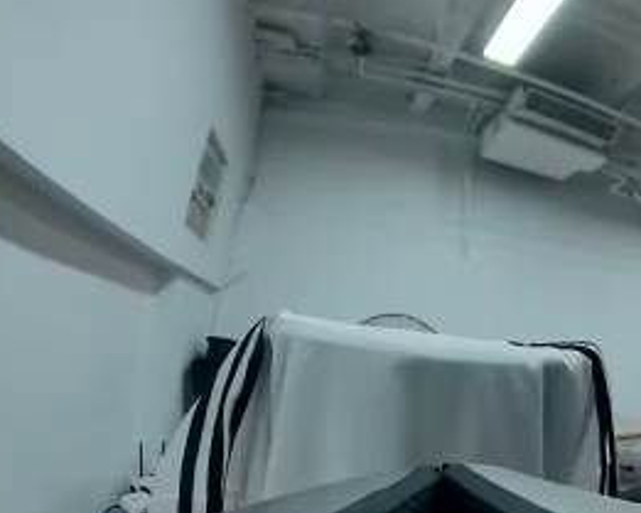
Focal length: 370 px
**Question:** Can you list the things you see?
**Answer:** White fabric with black stripes, white walls, ceiling light, ceiling-mounted unit, pipes, wall picture or poster

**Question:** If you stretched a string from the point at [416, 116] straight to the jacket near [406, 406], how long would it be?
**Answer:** 321 centimeters

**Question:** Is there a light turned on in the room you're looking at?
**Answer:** Yes, a bright light on the ceiling is on.

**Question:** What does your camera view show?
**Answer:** It shows a room with white walls seen from a low angle, with white fabric with black stripes draped over something in front and pipes running along the ceiling.

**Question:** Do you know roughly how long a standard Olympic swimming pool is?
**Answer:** An Olympic swimming pool is 50 metres long.

